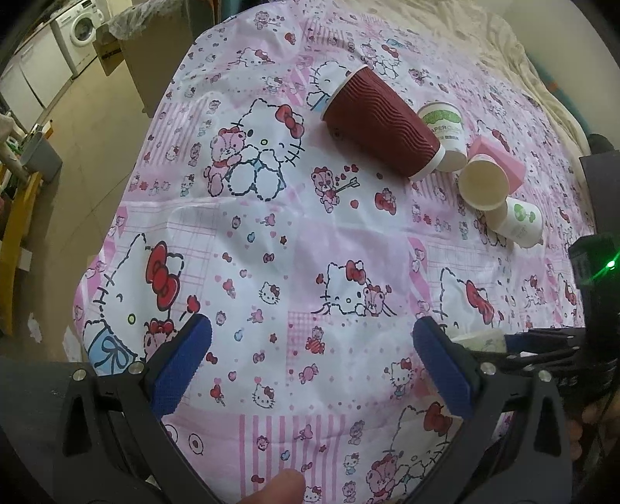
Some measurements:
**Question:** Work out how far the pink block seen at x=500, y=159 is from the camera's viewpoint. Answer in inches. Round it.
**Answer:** Around 10 inches.

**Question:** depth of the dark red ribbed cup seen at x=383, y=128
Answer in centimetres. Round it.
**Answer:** Approximately 21 centimetres.

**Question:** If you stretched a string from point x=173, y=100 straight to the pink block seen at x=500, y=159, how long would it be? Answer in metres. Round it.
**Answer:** Approximately 0.48 metres.

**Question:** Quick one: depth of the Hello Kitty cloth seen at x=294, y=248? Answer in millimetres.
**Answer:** About 204 millimetres from the camera.

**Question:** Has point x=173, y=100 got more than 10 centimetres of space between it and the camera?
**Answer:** Yes

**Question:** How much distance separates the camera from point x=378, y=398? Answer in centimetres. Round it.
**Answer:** 16 centimetres or so.

